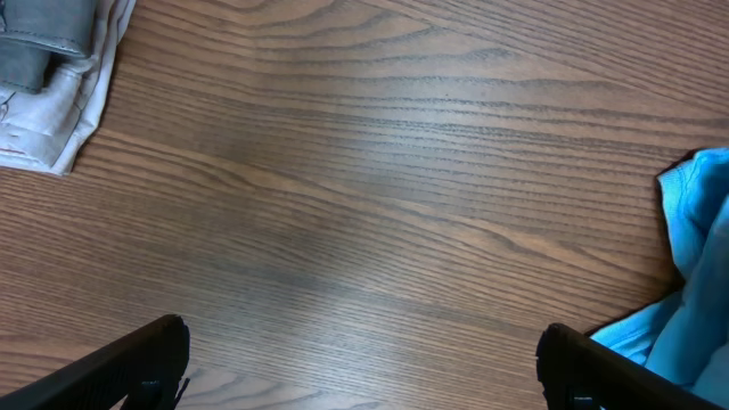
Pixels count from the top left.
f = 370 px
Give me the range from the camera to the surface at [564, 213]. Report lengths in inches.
The camera is 10.9 inches from the surface at [564, 213].
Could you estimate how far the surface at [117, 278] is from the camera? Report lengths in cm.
The surface at [117, 278] sits about 26.4 centimetres away.
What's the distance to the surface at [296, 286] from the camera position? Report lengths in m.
Around 0.274 metres.
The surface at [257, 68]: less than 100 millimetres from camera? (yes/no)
No
